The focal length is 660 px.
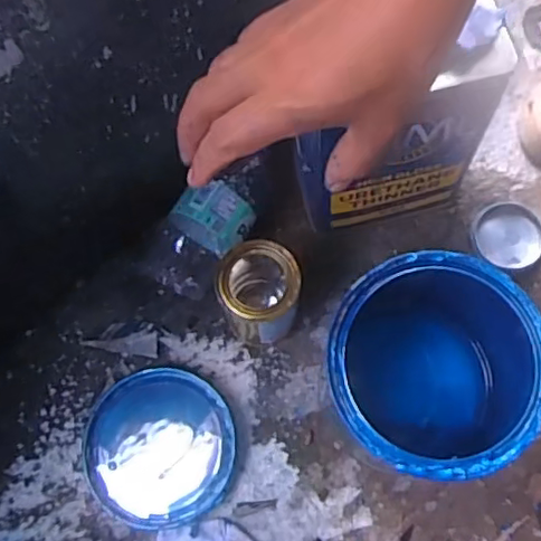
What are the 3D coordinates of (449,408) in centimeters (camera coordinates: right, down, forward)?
(17.0, 13.0, 62.2)

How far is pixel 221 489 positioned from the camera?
0.639 meters

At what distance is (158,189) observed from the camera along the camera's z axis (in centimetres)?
65.7

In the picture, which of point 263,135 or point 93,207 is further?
point 93,207

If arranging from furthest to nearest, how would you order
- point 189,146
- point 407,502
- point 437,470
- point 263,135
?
point 407,502 → point 437,470 → point 189,146 → point 263,135

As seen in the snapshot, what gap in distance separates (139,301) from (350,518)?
306 millimetres

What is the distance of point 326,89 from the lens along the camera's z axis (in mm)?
300

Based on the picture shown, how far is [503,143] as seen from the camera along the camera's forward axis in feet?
2.453

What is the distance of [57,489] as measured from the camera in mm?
659

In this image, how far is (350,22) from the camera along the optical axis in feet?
0.967

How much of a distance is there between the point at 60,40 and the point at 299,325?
38.0 cm

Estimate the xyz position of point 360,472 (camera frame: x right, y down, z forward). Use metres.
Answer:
(0.088, 0.196, 0.646)

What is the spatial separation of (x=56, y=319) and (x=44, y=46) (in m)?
0.358

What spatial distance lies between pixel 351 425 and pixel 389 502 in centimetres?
21.3

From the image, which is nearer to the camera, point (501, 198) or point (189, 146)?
point (189, 146)

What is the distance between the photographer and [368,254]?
0.716 meters

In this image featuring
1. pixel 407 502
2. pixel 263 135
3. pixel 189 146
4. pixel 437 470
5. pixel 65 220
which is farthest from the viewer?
pixel 407 502

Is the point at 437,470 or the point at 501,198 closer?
the point at 437,470

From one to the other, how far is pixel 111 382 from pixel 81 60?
349mm

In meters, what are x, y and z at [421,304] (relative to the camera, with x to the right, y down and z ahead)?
(0.158, 0.035, 0.685)

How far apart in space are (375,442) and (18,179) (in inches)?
12.58

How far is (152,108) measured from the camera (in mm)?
546

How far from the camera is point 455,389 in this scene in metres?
0.633
